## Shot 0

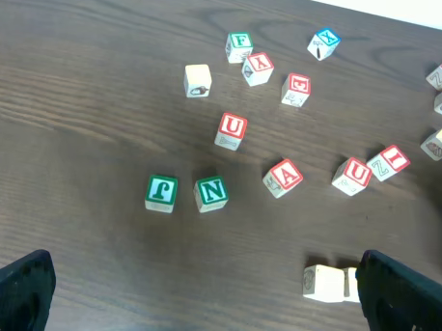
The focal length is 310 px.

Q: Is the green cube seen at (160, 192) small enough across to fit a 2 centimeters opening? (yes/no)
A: no
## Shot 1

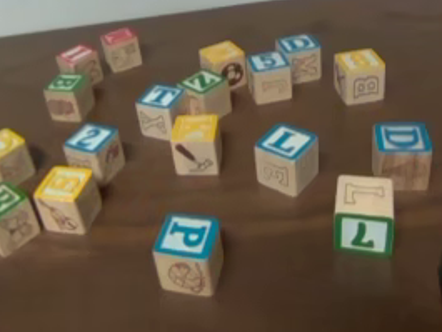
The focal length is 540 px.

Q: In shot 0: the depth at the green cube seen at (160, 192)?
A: 33.0 centimeters
